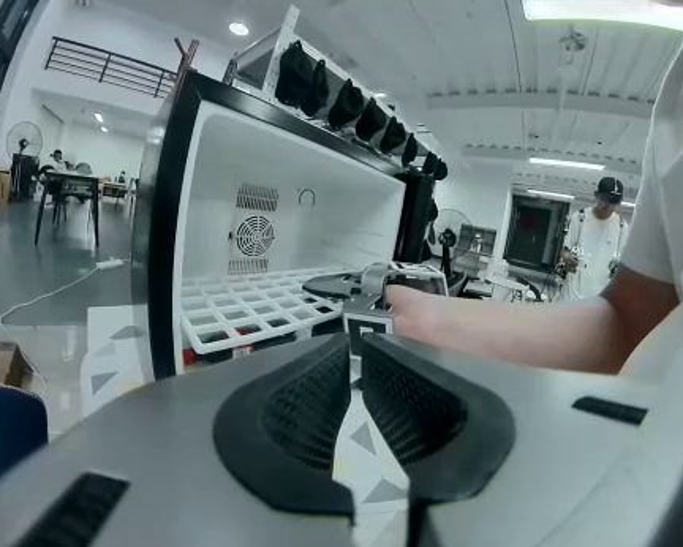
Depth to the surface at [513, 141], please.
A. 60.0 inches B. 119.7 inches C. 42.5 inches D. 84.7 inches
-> B. 119.7 inches
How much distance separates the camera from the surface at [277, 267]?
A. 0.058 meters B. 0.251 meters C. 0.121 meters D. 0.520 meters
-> D. 0.520 meters
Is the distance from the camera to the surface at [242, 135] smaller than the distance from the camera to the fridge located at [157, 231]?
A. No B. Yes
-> A. No
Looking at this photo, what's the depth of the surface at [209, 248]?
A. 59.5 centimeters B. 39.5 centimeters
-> B. 39.5 centimeters
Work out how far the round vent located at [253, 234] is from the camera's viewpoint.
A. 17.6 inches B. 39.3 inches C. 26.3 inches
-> A. 17.6 inches
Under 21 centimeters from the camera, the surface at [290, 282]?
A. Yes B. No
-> B. No
